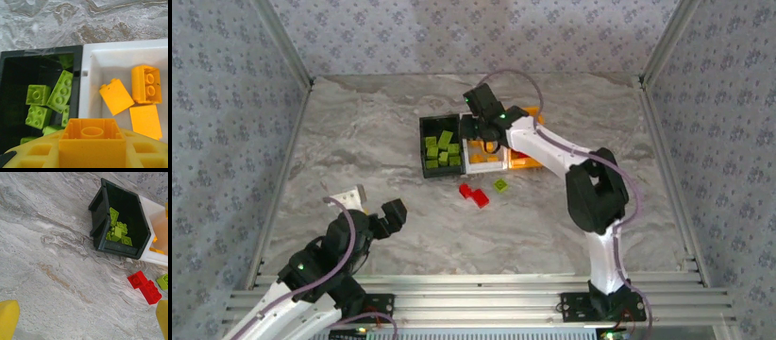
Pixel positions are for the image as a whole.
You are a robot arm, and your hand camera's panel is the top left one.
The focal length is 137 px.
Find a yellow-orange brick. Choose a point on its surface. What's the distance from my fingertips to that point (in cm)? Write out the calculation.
Where the fingertips would meet: pixel (92, 135), depth ≈ 9.3 cm
Yellow-orange brick: pixel (91, 141), depth ≈ 6.3 cm
Ahead = object depth − fingertip depth = 6.3 − 9.3 = -3.0 cm
Right of the fingertips ≈ -0.1 cm
Down from the fingertips ≈ -0.9 cm
Straight-line distance = √(ahead² + right² + down²) = √((-3.0)² + (-0.1)² + (-0.9)²) = 3.1 cm
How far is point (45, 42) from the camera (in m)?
0.268
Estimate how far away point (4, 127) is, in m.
0.184
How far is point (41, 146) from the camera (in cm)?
7.1
